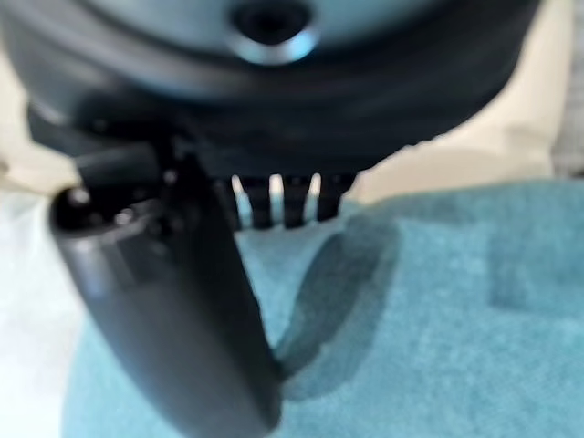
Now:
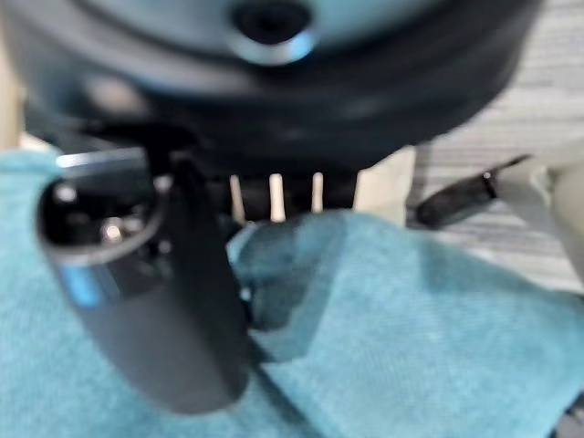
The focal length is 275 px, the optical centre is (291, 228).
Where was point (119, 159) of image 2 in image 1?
moved
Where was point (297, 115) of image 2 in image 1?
on the gripper
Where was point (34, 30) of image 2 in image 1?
on the gripper
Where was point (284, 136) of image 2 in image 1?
on the gripper
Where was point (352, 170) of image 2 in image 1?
on the gripper
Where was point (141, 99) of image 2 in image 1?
on the gripper
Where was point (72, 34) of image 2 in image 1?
on the gripper
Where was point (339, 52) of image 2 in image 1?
on the gripper
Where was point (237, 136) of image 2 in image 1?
on the gripper
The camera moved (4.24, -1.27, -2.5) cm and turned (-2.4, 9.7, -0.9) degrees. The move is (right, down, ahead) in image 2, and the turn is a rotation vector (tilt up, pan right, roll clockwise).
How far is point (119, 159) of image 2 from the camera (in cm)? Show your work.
Same point in image 1: it moved, so can't triangulate
Estimated depth ≈ 5.4 cm
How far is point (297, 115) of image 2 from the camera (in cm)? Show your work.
Same point in image 1: it moves with the camera, so can't triangulate
Estimated depth ≈ 5.2 cm
